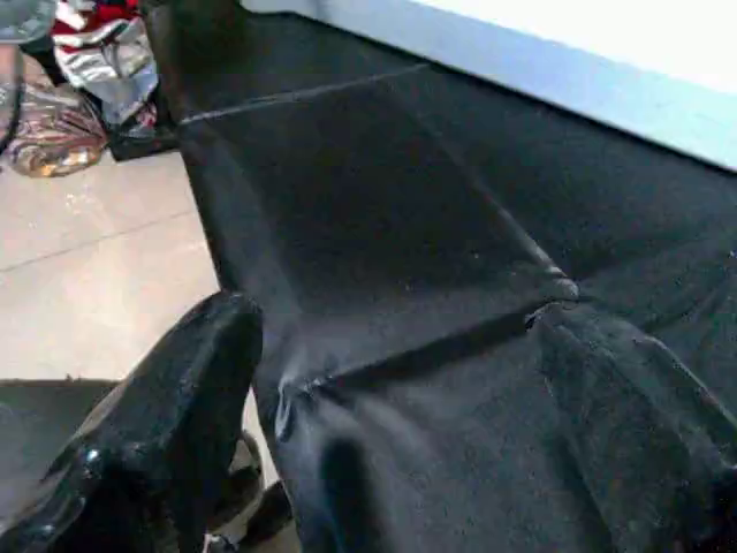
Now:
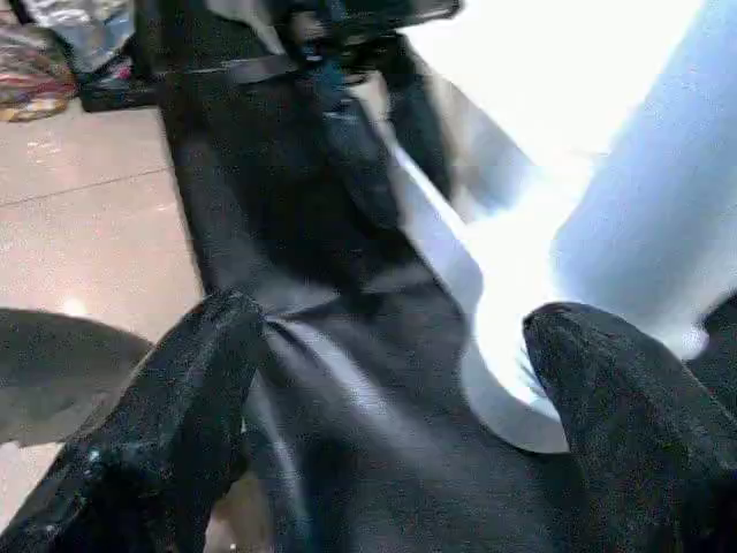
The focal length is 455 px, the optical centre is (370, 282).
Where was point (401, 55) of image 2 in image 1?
moved
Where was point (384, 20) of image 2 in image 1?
moved
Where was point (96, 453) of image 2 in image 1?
on the gripper
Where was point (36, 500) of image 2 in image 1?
on the gripper
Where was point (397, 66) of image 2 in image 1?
moved
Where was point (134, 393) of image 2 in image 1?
on the gripper
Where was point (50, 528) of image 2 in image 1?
on the gripper
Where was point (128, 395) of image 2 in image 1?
on the gripper
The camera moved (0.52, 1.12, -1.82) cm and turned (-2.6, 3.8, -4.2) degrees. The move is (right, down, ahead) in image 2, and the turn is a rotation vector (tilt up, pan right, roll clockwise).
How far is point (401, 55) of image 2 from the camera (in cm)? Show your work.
Same point in image 1: it moved, so can't triangulate
Depth by eye ≈ 18.8 cm
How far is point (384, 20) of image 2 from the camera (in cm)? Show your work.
Same point in image 1: it moved, so can't triangulate
Depth by eye ≈ 17.5 cm
